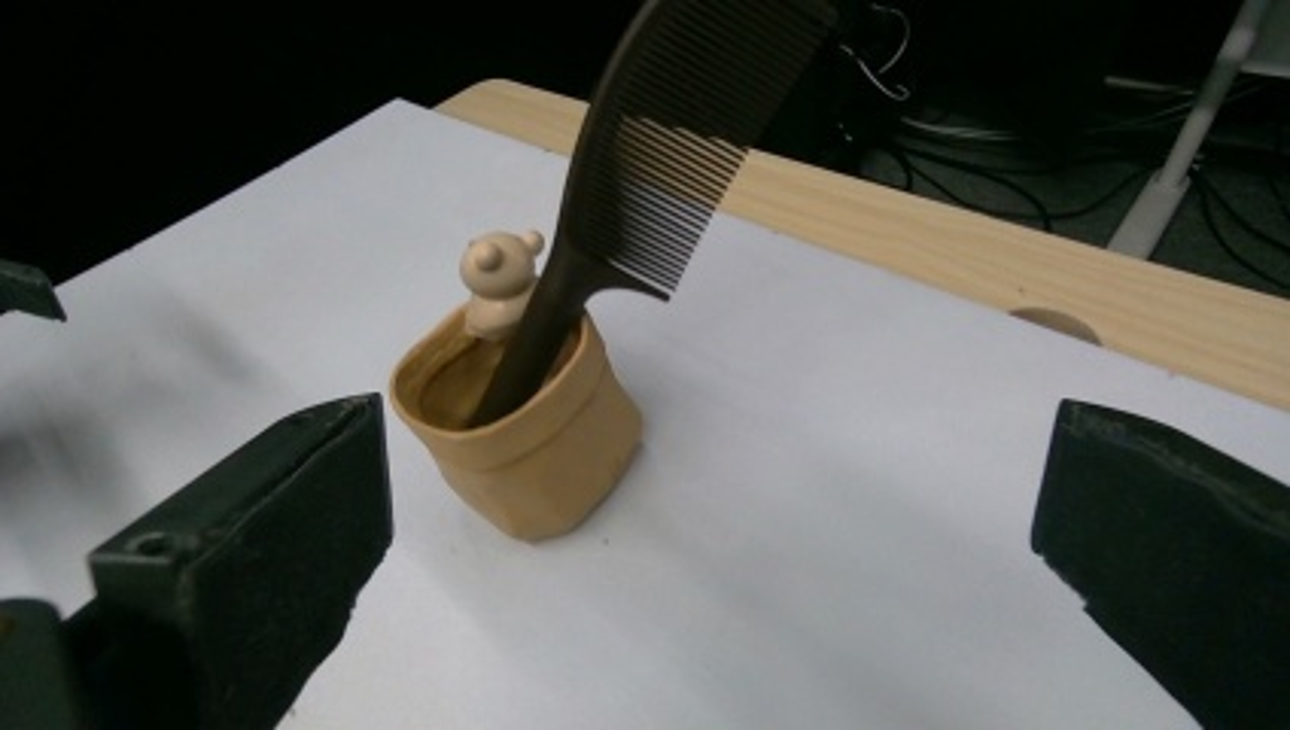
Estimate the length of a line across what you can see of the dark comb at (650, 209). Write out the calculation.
Actual size ≈ 5.1 cm
Edge pixels: (574, 160), (699, 241)
Size in the image = √((699 - 574)² + (241 - 160)²) = 149 px
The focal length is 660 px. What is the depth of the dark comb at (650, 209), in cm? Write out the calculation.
Depth = focal length × actual size / size in the image = 660 × 5.1 / 149 = 22.6 cm
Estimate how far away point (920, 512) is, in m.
0.254
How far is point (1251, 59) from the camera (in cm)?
115.7
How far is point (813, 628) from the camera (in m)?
0.231
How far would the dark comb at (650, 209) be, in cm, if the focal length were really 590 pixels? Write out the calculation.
Depth = focal length × actual size / size in the image = 590 × 5.1 / 149 = 20.2 cm
